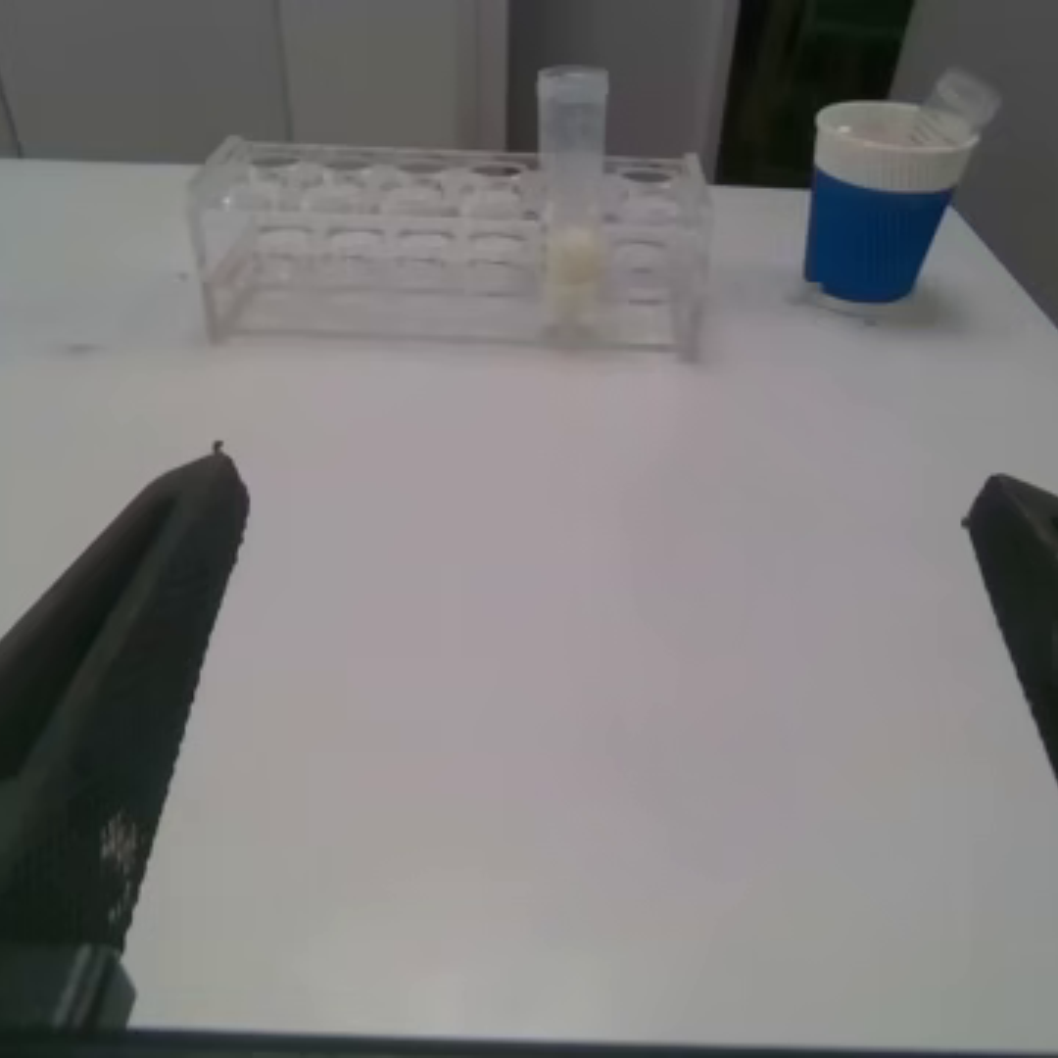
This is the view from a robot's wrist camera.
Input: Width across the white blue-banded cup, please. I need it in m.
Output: 0.063 meters.
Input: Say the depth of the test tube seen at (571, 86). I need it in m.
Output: 0.406 meters.
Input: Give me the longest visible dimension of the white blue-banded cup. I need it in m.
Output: 0.101 meters.
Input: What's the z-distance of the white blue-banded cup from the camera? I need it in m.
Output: 0.452 meters.
